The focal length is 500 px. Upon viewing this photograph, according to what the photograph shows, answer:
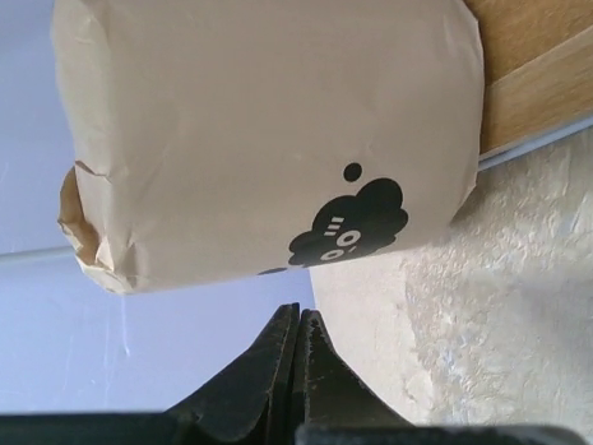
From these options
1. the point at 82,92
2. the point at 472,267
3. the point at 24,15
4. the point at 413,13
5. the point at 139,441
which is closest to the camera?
the point at 139,441

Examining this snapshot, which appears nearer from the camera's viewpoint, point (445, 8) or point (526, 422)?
point (445, 8)

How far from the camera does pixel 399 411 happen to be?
25.4 centimetres

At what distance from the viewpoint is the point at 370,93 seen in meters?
0.134

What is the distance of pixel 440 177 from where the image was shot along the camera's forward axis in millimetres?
156

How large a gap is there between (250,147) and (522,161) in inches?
3.75

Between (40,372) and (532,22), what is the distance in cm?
30.9

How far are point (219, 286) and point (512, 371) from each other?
8.44 inches

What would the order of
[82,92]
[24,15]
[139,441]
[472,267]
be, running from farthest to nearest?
[24,15] → [472,267] → [82,92] → [139,441]

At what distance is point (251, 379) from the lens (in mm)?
89

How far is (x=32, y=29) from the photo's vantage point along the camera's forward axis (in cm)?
31.6

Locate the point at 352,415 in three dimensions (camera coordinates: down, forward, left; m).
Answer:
(0.028, 0.071, -0.008)

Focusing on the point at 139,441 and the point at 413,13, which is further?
the point at 413,13

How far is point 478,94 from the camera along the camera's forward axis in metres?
0.149

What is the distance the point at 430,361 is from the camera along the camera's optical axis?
0.224 meters

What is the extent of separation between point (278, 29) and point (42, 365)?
26.6 cm

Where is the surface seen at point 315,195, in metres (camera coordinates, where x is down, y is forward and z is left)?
(-0.007, 0.136, -0.005)

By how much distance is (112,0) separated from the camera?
0.108 meters

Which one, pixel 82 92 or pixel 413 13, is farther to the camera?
pixel 413 13

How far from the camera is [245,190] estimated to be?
127 mm

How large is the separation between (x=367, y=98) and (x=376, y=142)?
0.040 ft

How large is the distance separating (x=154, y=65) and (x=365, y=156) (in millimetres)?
59

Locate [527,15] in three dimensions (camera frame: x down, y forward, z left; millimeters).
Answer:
(-59, 139, -66)
